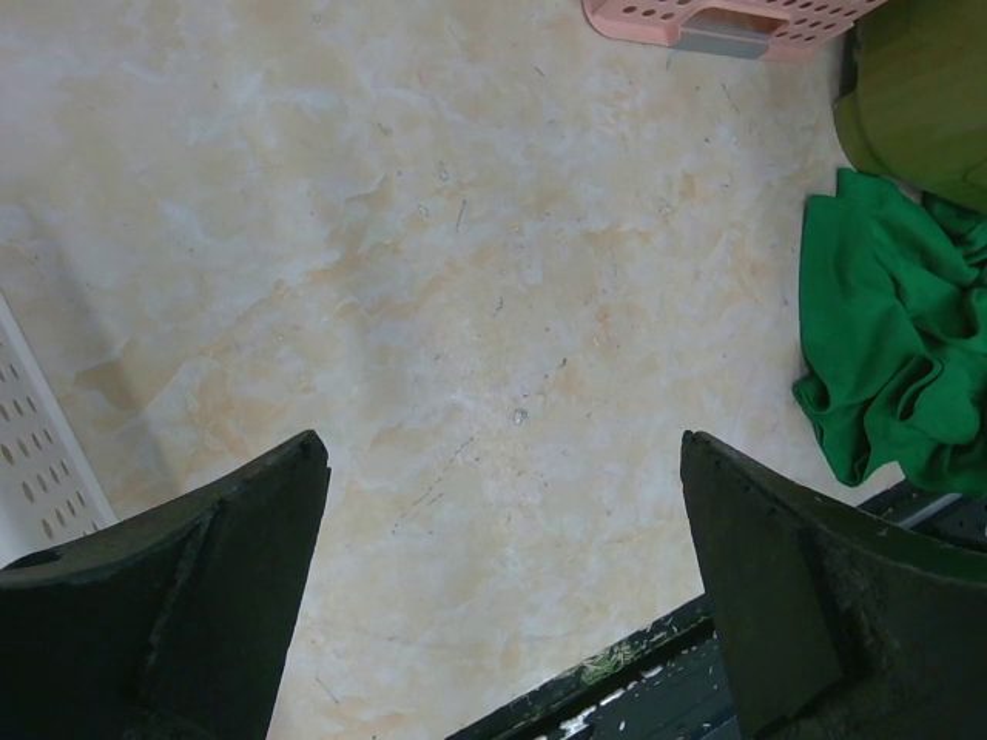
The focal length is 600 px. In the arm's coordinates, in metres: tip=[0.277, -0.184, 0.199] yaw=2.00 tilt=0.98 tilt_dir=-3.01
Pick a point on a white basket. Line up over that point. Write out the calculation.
White basket: pixel (56, 504)
Where the gripper would land: (368, 422)
Error right in the image: about -0.127 m
Error up in the image: about -0.029 m
Image right, in the arm's axes = (cos(yaw), sin(yaw)) = (cos(2.00), sin(2.00)) = (-0.416, 0.909)
Image up, in the arm's axes = (-sin(yaw), cos(yaw)) = (-0.909, -0.416)
Move = error right * image right + error up * image up = -0.127 * (-0.416, 0.909) + (-0.029) * (-0.909, -0.416) = (0.079, -0.103) m
Goal = tip + move = (0.277, -0.184) + (0.079, -0.103) = (0.356, -0.287) m
Distance to move = sqrt(0.079^2 + (-0.103)^2) = 0.130 m
Lined up to begin with (within 0.02 m)? 0.130 >= 0.02, so no
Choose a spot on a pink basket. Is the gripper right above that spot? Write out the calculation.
Pink basket: pixel (751, 30)
Where the gripper would land: (368, 422)
Error right in the image: about 0.248 m
Error up in the image: about 0.261 m
Image right, in the arm's axes = (cos(yaw), sin(yaw)) = (cos(2.00), sin(2.00)) = (-0.416, 0.909)
Image up, in the arm's axes = (-sin(yaw), cos(yaw)) = (-0.909, -0.416)
Move = error right * image right + error up * image up = 0.248 * (-0.416, 0.909) + 0.261 * (-0.909, -0.416) = (-0.340, 0.117) m
Goal = tip + move = (0.277, -0.184) + (-0.340, 0.117) = (-0.063, -0.067) m
Distance to move = sqrt((-0.340)^2 + 0.117^2) = 0.360 m
Lined up (within 0.02 m)? 0.360 >= 0.02, so no
